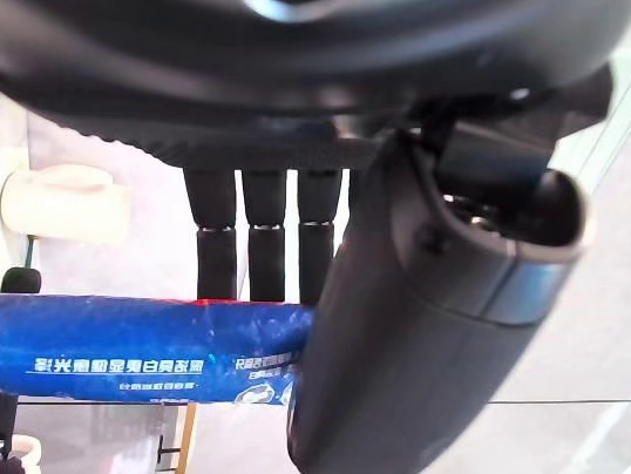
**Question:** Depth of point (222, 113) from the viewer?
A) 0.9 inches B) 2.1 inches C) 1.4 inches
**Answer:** B) 2.1 inches

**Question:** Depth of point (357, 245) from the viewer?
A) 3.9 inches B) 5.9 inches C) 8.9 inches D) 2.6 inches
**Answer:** D) 2.6 inches

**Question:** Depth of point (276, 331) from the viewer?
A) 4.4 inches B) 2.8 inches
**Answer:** A) 4.4 inches

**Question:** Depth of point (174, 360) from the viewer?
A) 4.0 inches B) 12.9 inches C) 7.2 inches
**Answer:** A) 4.0 inches

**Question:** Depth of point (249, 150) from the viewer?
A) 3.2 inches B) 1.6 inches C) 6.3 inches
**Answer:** A) 3.2 inches

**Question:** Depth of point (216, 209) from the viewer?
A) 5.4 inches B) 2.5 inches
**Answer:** A) 5.4 inches

